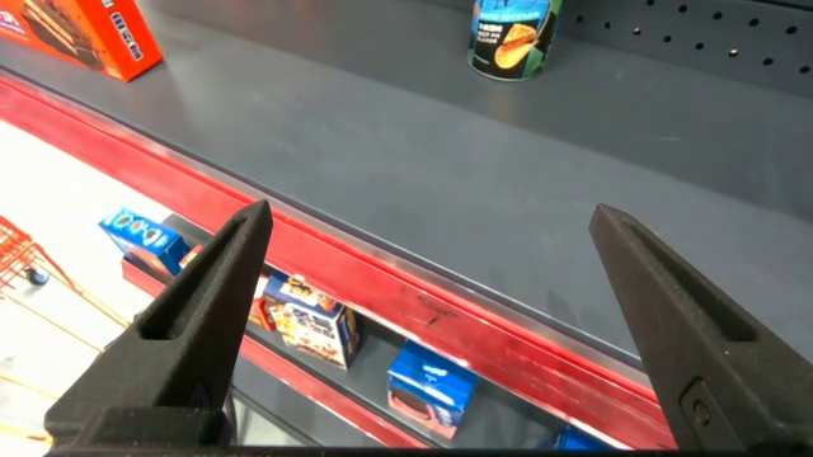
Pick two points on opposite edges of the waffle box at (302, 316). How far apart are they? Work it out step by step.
True size ≈ 14.6 cm
Edges: (266, 294), (357, 350)
Size in the image = √((357 − 266)² + (350 − 294)²) = 107 px
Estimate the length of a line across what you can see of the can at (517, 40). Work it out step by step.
True size ≈ 6.8 cm
Edges: (469, 40), (551, 40)
Size in the image = 551 − 469 = 82 px
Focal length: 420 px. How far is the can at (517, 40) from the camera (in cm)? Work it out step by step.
Distance from the camera = focal length × true size / size in the image = 420 × 6.8 / 82 = 34.8 cm
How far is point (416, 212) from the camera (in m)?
0.275
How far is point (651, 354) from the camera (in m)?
0.097
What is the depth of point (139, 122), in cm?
31.6
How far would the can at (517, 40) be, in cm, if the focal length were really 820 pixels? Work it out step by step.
Distance from the camera = focal length × true size / size in the image = 820 × 6.8 / 82 = 68.0 cm
